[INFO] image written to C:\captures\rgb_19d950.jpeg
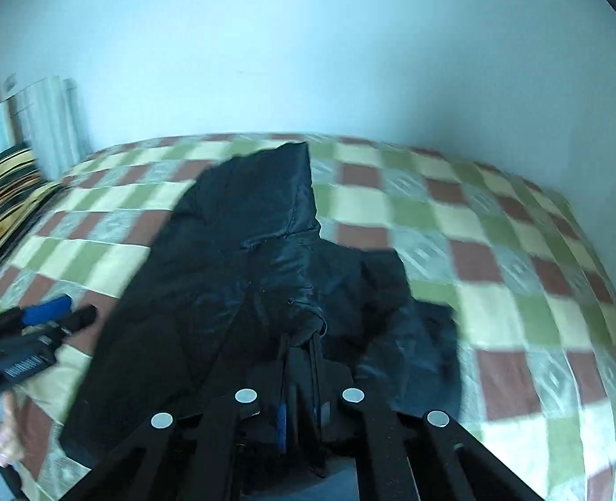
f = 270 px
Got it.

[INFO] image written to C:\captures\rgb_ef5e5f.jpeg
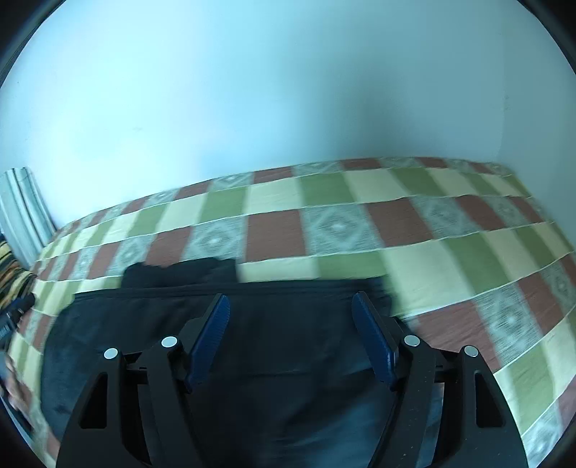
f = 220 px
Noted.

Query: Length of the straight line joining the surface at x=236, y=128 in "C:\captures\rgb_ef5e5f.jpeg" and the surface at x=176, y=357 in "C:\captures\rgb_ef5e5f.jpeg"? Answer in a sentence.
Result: The vector from the surface at x=236, y=128 in "C:\captures\rgb_ef5e5f.jpeg" to the surface at x=176, y=357 in "C:\captures\rgb_ef5e5f.jpeg" has a length of 49.1 centimetres.
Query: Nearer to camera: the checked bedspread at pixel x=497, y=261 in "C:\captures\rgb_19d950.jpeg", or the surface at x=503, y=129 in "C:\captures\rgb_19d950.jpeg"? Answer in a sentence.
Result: Comparing how far the checked bedspread at pixel x=497, y=261 in "C:\captures\rgb_19d950.jpeg" and the surface at x=503, y=129 in "C:\captures\rgb_19d950.jpeg" are from the camera, the nearer is the checked bedspread at pixel x=497, y=261 in "C:\captures\rgb_19d950.jpeg".
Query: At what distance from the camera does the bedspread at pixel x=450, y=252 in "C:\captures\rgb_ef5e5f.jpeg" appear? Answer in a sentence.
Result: The camera's distance to the bedspread at pixel x=450, y=252 in "C:\captures\rgb_ef5e5f.jpeg" comes out to 25.4 centimetres.
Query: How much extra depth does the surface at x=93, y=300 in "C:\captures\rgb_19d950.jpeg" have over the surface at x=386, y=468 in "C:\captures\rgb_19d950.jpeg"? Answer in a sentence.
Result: The range offset of the surface at x=93, y=300 in "C:\captures\rgb_19d950.jpeg" beyond the surface at x=386, y=468 in "C:\captures\rgb_19d950.jpeg" is 27.7 centimetres.
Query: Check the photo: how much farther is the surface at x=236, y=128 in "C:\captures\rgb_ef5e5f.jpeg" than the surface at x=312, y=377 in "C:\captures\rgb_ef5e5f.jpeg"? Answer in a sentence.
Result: From the viewpoint, the surface at x=236, y=128 in "C:\captures\rgb_ef5e5f.jpeg" is farther than the surface at x=312, y=377 in "C:\captures\rgb_ef5e5f.jpeg" by approximately 27.3 centimetres.
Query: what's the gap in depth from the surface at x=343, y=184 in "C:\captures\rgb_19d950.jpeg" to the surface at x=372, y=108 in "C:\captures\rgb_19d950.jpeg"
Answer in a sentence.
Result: The depth gap between the surface at x=343, y=184 in "C:\captures\rgb_19d950.jpeg" and the farther surface at x=372, y=108 in "C:\captures\rgb_19d950.jpeg" is 14.0 centimetres.
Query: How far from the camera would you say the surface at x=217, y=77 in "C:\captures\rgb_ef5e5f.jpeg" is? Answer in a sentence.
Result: The photo places the surface at x=217, y=77 in "C:\captures\rgb_ef5e5f.jpeg" at a depth of 36.2 centimetres.
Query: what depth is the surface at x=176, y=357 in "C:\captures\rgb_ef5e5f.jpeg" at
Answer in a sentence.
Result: The surface at x=176, y=357 in "C:\captures\rgb_ef5e5f.jpeg" has a depth from the camera of 6.3 centimetres.
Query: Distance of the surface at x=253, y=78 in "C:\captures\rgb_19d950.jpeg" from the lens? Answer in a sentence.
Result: Relative to the camera, the surface at x=253, y=78 in "C:\captures\rgb_19d950.jpeg" sits at a depth of 66.5 centimetres.
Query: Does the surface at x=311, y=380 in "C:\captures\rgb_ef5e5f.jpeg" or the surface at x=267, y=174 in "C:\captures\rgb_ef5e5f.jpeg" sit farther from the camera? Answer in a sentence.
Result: Between the surface at x=267, y=174 in "C:\captures\rgb_ef5e5f.jpeg" and the surface at x=311, y=380 in "C:\captures\rgb_ef5e5f.jpeg", the one that lies farther from the camera is the surface at x=267, y=174 in "C:\captures\rgb_ef5e5f.jpeg".
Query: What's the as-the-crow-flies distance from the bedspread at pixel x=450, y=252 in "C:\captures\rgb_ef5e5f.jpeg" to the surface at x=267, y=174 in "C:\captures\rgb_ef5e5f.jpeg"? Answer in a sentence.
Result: The direct distance between the bedspread at pixel x=450, y=252 in "C:\captures\rgb_ef5e5f.jpeg" and the surface at x=267, y=174 in "C:\captures\rgb_ef5e5f.jpeg" works out to 38.3 centimetres.
